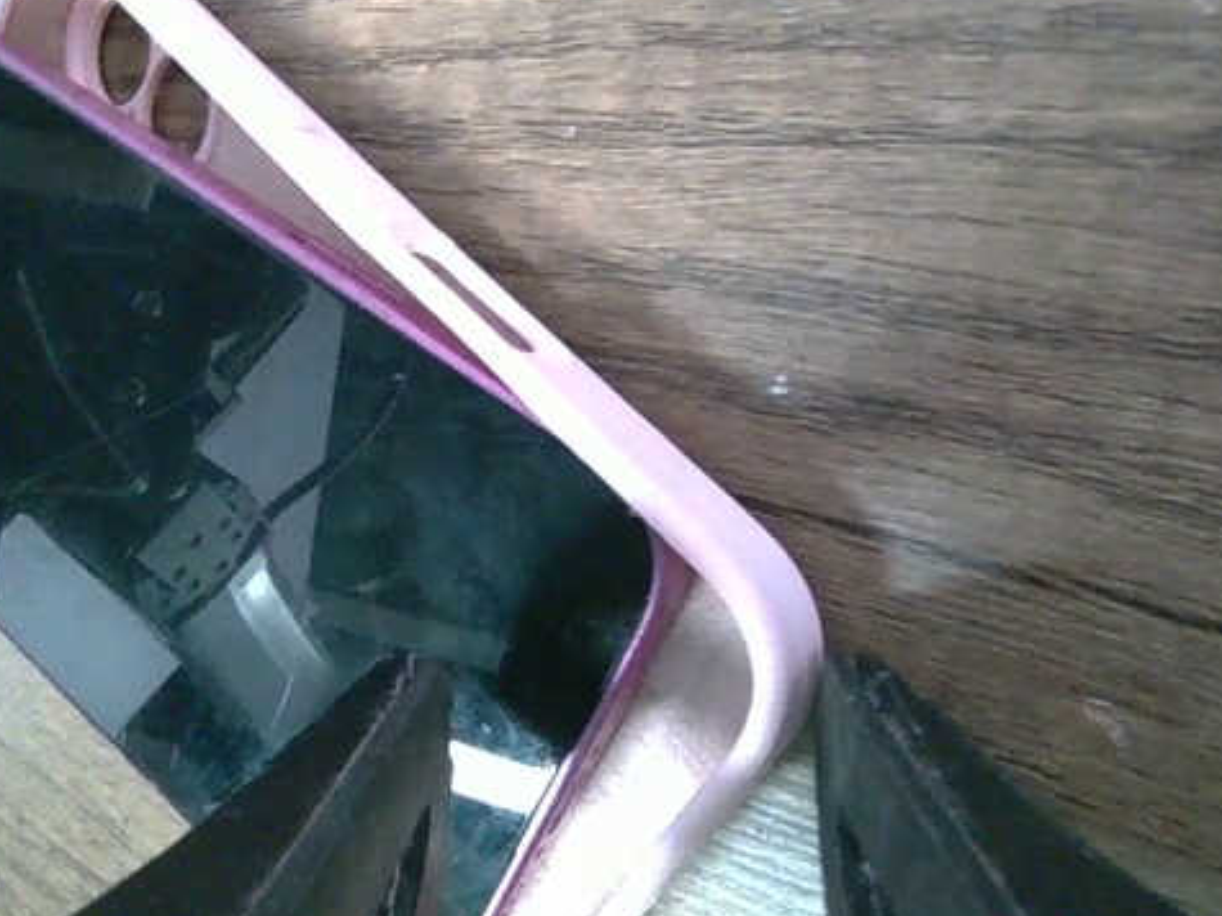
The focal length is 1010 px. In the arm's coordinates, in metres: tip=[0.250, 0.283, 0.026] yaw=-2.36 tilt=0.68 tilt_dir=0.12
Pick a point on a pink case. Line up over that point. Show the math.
Pink case: pixel (677, 744)
Spot straight below the gripper: (635, 713)
Gap right in the picture: about 0.000 m
Gap up in the picture: about -0.006 m
Picture right, in the arm's axes = (cos(yaw), sin(yaw)) = (cos(-2.36), sin(-2.36)) = (-0.710, -0.704)
Picture up, in the arm's axes = (-sin(yaw), cos(yaw)) = (0.704, -0.710)
Move = gap right * picture right + gap up * picture up = 0.000 * (-0.710, -0.704) + (-0.006) * (0.704, -0.710) = (-0.004, 0.004) m
Target = tip + move = (0.250, 0.283) + (-0.004, 0.004) = (0.246, 0.287) m
Distance to move = sqrt((-0.004)^2 + 0.004^2) = 0.006 m
Already lined up (within 0.02 m)? 0.006 < 0.02, so yes
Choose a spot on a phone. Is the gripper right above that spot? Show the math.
Phone: pixel (214, 487)
Spot straight below the gripper: (635, 713)
Gap right in the picture: about -0.052 m
Gap up in the picture: about 0.018 m
Picture right, in the arm's axes = (cos(yaw), sin(yaw)) = (cos(-2.36), sin(-2.36)) = (-0.710, -0.704)
Picture up, in the arm's axes = (-sin(yaw), cos(yaw)) = (0.704, -0.710)
Move = gap right * picture right + gap up * picture up = -0.052 * (-0.710, -0.704) + 0.018 * (0.704, -0.710) = (0.050, 0.024) m
Target = tip + move = (0.250, 0.283) + (0.050, 0.024) = (0.300, 0.307) m
Distance to move = sqrt(0.050^2 + 0.024^2) = 0.055 m
Lined up (within 0.02 m)? 0.055 >= 0.02, so no
